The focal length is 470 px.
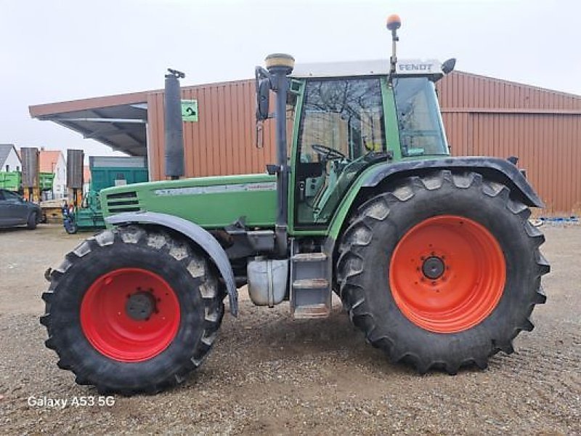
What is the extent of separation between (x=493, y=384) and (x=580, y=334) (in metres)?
1.71

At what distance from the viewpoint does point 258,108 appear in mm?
3551

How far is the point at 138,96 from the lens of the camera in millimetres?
13805

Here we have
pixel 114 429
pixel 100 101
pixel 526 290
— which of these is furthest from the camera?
pixel 100 101

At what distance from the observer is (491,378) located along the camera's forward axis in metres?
3.39

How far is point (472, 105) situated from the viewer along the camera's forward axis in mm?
14648

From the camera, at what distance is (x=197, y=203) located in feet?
13.5

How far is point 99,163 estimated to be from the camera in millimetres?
15227

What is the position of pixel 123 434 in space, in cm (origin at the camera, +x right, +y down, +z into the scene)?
(-99, 128, 280)

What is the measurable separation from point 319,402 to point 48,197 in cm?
3614

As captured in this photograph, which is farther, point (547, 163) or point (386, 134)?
point (547, 163)

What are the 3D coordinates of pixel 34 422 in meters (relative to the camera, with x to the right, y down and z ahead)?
(-1.60, 1.28, 2.96)

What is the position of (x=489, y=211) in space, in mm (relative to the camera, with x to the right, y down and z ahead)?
(1462, -45, 3482)

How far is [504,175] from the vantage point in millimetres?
3676

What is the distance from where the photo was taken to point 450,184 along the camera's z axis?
3.47 metres

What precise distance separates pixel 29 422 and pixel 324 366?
205 centimetres

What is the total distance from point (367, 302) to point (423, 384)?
2.21 ft

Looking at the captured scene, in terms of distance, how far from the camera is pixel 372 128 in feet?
13.0

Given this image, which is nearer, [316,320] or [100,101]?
[316,320]

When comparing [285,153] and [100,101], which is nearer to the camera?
[285,153]

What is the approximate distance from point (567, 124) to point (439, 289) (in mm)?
14408

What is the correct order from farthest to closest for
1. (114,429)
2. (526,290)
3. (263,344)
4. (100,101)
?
(100,101)
(263,344)
(526,290)
(114,429)

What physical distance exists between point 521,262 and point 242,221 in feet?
7.32
